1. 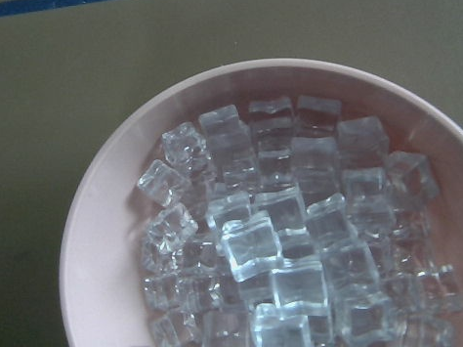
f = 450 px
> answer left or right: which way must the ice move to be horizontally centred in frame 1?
right
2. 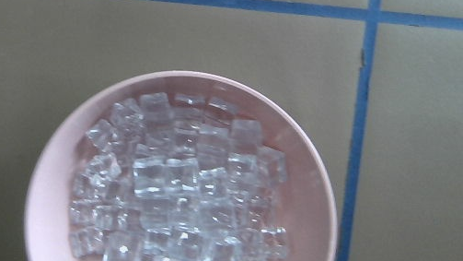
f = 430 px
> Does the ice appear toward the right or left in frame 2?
left
